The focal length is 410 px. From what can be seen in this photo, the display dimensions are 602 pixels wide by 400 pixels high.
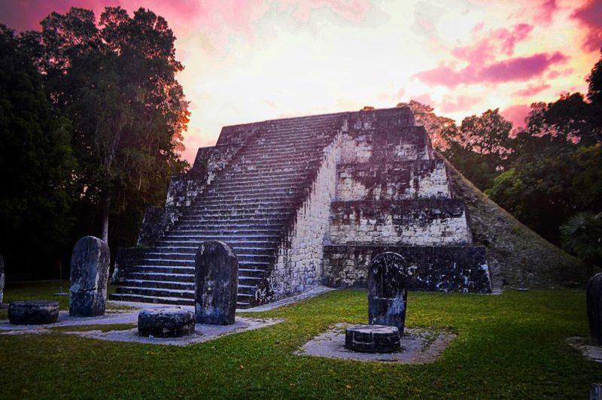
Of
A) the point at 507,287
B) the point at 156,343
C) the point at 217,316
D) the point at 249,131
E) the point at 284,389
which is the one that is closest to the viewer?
the point at 284,389

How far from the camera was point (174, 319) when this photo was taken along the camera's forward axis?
19.6 ft

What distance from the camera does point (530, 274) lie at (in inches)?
536

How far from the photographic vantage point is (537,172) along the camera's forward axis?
18.9 m

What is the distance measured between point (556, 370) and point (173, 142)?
20890mm

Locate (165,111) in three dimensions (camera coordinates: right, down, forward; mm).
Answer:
(-6513, -4240, 19641)

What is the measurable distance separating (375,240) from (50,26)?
18088mm

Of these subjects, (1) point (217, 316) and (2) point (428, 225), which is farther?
(2) point (428, 225)

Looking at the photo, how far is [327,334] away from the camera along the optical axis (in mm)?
6273

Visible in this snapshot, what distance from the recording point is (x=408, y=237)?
1336cm

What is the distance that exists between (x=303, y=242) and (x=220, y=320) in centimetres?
537

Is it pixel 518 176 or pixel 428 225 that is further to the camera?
pixel 518 176

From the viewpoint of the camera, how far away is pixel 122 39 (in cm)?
1998

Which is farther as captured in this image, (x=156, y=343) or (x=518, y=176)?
(x=518, y=176)

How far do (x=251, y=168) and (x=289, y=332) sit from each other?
31.6ft

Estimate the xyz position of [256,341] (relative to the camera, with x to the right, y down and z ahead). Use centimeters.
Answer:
(-62, 197, 568)

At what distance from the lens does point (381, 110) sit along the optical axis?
17.1 meters

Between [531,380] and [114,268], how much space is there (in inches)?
488

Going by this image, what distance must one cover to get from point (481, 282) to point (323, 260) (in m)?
4.77

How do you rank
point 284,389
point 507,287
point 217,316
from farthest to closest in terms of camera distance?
1. point 507,287
2. point 217,316
3. point 284,389

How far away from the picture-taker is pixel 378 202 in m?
13.9

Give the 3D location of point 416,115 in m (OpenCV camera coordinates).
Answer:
(9.38, -6.87, 33.25)

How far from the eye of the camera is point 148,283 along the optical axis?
33.7 feet
